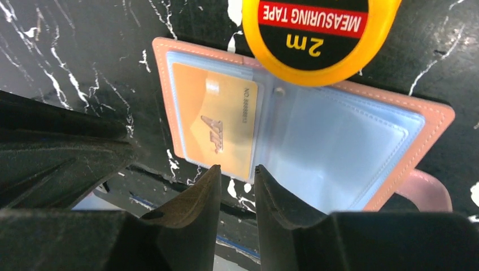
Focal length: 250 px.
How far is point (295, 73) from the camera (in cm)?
10.5
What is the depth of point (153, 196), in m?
0.318
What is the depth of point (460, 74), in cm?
9.8
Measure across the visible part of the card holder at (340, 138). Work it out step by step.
Actual size: about 15.8 cm
Edges: (165, 106), (415, 165)
Size in the image = sqrt((415 - 165)^2 + (165 - 106)^2) = 257 px
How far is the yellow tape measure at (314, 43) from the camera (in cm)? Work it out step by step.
Actual size: about 5.1 cm
Edges: (248, 43), (383, 43)
Size in the image = 383 - 248 = 135 px
Depth = focal length * actual size / size in the image = 250 * 5.1 / 135 = 9.4 cm
